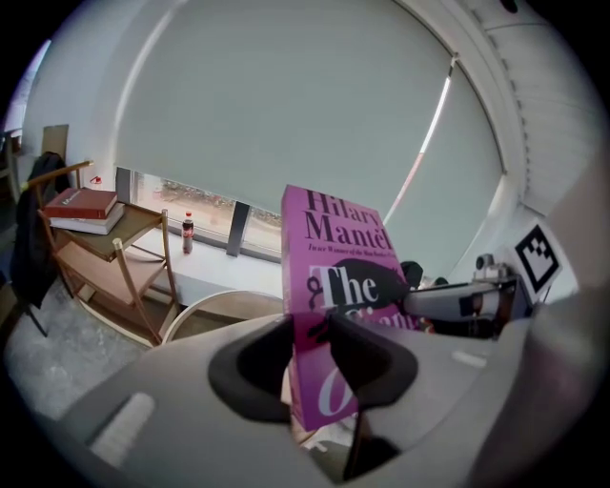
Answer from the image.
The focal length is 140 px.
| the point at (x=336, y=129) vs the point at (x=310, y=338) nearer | the point at (x=310, y=338) |
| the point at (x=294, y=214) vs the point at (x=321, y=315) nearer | the point at (x=321, y=315) |
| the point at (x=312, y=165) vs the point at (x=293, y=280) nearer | the point at (x=293, y=280) |
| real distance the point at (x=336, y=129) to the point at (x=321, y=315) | 76.4 centimeters |
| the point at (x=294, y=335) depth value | 10.5 centimeters |
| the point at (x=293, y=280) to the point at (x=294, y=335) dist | 4.7 centimeters |
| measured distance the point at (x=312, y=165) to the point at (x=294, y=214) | 59.5 centimeters |
